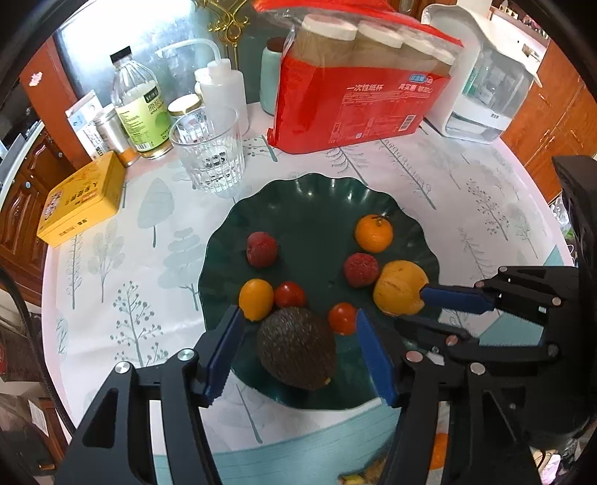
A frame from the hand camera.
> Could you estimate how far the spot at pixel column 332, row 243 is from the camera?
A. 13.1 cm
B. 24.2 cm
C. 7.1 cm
B
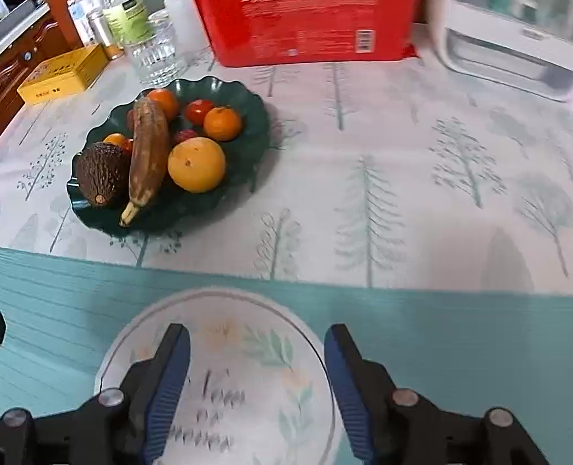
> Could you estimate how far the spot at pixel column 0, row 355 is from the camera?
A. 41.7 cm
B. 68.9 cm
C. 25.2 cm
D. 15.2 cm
C
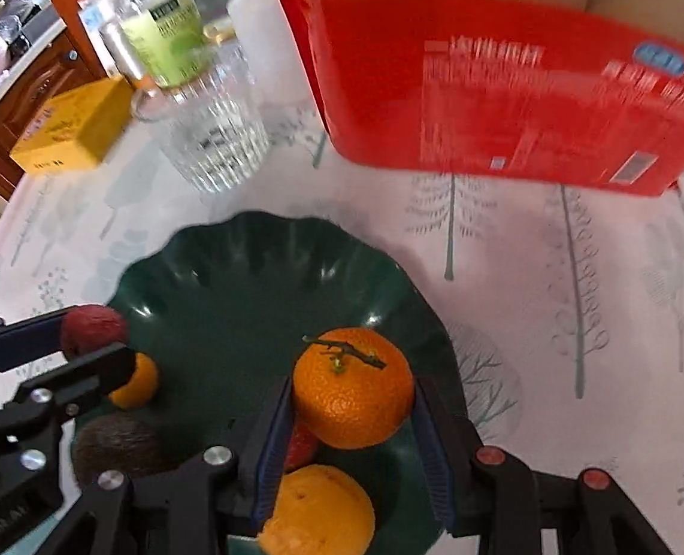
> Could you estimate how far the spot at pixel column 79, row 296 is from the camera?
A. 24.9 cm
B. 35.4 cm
A
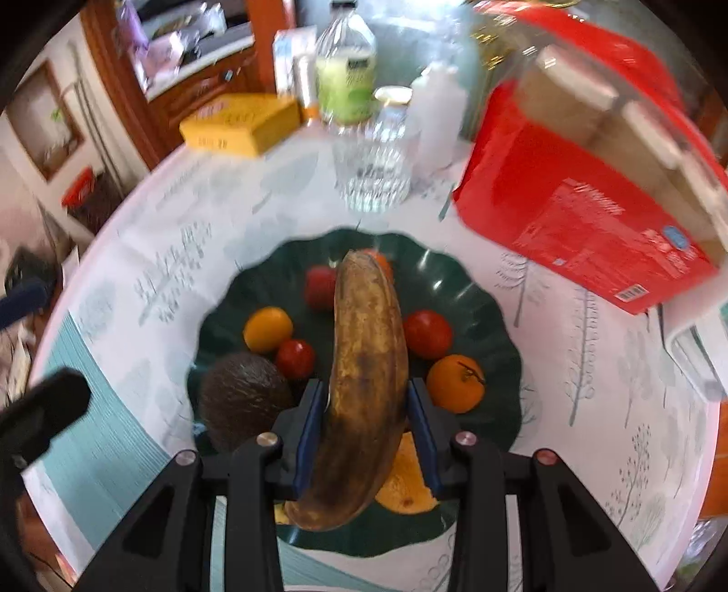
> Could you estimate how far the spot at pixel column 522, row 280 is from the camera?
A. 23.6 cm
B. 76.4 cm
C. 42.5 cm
A
